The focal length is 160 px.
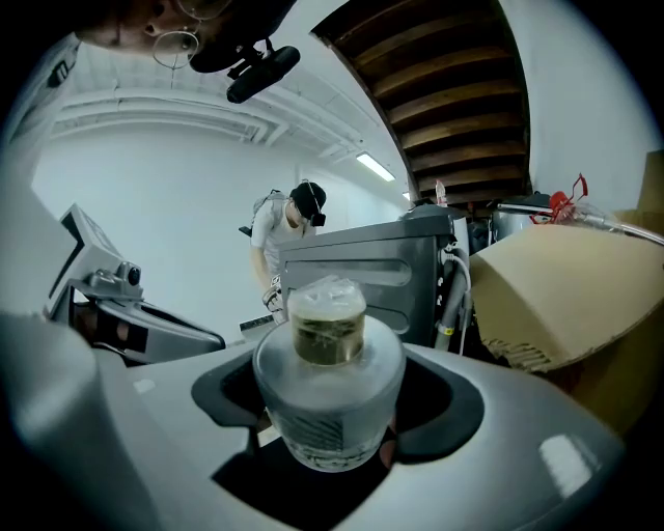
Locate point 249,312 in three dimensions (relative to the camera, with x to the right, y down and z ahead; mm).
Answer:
(-957, 559, 1630)

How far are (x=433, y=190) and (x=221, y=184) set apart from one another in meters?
2.37

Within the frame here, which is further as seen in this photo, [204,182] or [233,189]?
[233,189]

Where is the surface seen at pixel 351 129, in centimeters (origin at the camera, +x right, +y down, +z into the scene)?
(23.0, -170.6, 160.5)

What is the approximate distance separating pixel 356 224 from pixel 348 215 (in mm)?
276

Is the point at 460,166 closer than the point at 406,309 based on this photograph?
No

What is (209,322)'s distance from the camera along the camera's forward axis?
1318 mm

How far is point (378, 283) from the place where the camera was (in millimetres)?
293

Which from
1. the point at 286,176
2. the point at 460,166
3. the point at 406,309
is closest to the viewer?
the point at 406,309

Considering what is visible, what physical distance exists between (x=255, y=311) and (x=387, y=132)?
2915 millimetres

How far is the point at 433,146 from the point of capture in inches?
45.07

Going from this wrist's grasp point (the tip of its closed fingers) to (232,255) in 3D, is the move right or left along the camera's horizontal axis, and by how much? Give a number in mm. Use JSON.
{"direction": "left", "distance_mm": 1065}

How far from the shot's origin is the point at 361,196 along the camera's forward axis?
3065 millimetres

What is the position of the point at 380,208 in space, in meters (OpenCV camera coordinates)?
(1.153, -1.346, 3.605)

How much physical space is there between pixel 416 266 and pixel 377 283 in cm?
8.4

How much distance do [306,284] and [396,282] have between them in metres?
0.28

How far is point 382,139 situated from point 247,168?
6.366 ft

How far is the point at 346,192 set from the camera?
2724 millimetres

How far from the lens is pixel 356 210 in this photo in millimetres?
2933

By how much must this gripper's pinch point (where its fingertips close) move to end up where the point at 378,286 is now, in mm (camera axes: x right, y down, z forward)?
(94, -9, 187)

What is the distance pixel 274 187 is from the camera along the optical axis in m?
1.80

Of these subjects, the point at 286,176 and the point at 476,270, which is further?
the point at 286,176

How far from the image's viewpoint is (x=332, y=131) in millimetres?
1585

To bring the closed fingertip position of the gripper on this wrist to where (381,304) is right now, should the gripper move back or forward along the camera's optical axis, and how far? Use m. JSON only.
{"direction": "forward", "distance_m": 0.186}

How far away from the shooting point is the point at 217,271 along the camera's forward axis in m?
1.40

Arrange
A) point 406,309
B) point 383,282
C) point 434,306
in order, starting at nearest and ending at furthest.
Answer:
point 434,306 → point 406,309 → point 383,282

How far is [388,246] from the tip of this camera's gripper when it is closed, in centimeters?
21.3
